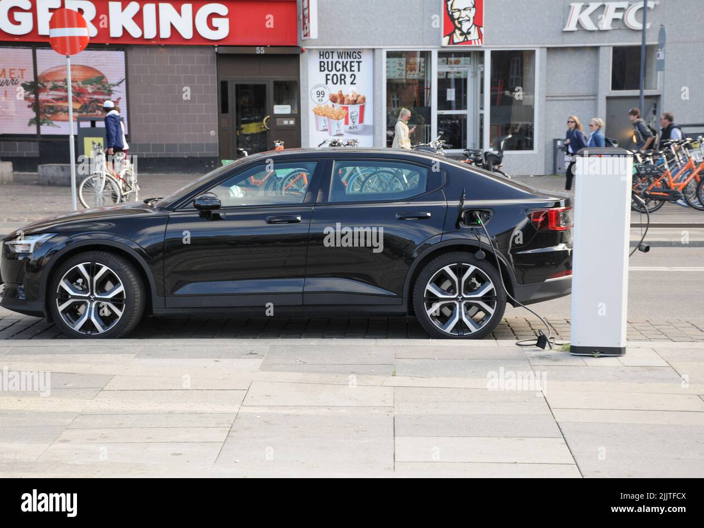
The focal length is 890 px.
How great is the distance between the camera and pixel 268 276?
718 cm

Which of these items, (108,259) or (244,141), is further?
(244,141)

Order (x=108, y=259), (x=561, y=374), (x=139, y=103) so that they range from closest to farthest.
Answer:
(x=561, y=374) < (x=108, y=259) < (x=139, y=103)

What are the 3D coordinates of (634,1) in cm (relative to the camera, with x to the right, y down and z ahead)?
(724, -672, 2282)

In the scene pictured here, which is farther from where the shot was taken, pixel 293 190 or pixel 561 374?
pixel 293 190

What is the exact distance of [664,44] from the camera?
18693mm

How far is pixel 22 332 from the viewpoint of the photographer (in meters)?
7.78

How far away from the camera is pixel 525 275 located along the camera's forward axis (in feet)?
23.7

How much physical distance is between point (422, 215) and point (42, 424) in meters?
3.39

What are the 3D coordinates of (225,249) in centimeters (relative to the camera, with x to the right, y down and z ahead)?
(-101, -12, 716)

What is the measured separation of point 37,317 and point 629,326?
5.17m

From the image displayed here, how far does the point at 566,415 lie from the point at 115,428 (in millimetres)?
2584

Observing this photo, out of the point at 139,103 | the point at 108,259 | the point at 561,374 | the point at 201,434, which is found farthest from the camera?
the point at 139,103

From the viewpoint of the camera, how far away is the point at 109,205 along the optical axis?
7722mm

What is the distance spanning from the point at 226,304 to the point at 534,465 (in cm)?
343

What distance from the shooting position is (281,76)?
2299cm

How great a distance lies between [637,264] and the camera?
38.1 feet

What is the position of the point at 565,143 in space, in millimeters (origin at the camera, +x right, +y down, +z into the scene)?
(5040, -2841, 21039)

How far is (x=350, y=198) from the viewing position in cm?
733

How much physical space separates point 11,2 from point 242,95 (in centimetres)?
595

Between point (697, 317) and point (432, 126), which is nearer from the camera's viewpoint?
point (697, 317)

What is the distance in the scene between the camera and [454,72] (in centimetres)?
2337

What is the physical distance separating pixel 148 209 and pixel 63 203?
10.5 metres
